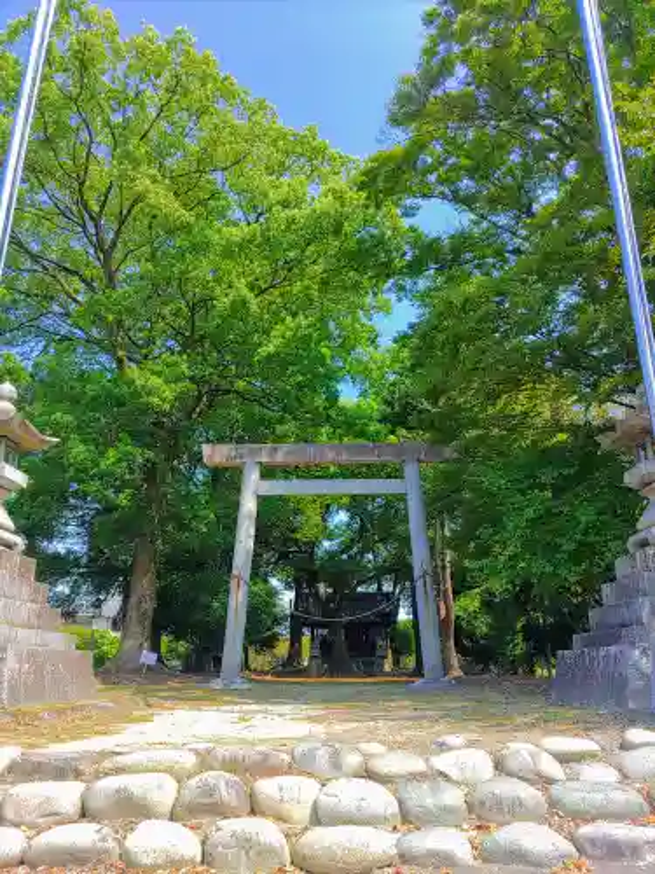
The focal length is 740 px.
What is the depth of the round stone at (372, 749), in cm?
396.5
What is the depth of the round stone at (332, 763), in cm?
377.7
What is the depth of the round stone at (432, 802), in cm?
349.6
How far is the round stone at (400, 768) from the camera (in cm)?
371.3
